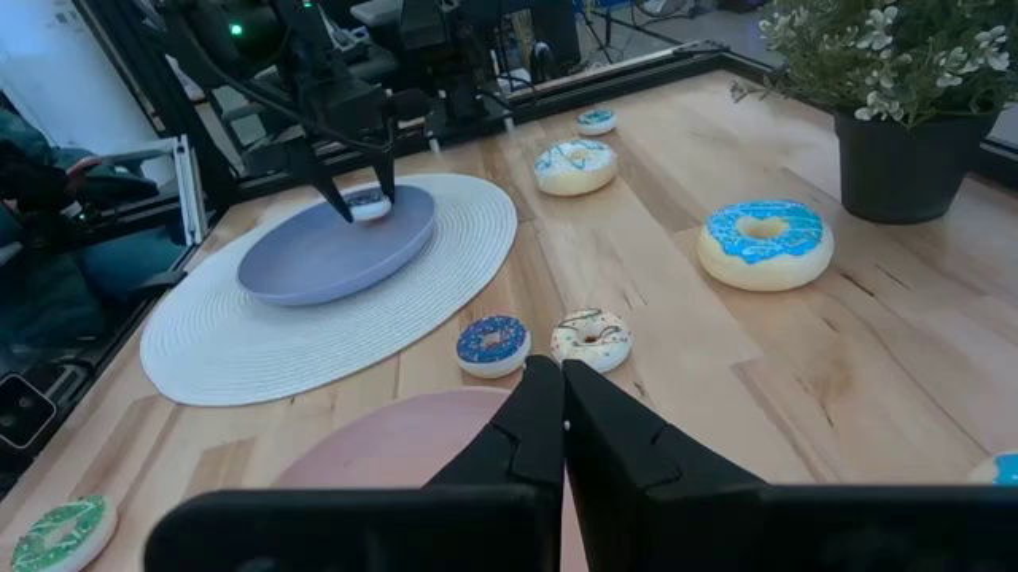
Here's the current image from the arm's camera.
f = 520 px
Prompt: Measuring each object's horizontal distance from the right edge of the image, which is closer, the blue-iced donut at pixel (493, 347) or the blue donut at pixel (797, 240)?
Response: The blue donut.

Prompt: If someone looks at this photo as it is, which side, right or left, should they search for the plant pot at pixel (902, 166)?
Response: Right.

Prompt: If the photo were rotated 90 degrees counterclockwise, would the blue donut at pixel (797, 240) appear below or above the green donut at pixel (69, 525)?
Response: Above.

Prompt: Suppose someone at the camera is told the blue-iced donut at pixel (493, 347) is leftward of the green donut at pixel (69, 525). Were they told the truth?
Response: No.

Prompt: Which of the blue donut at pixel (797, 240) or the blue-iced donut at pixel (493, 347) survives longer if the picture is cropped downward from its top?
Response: The blue-iced donut.

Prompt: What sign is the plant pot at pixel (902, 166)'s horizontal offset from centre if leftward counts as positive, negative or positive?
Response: Negative.

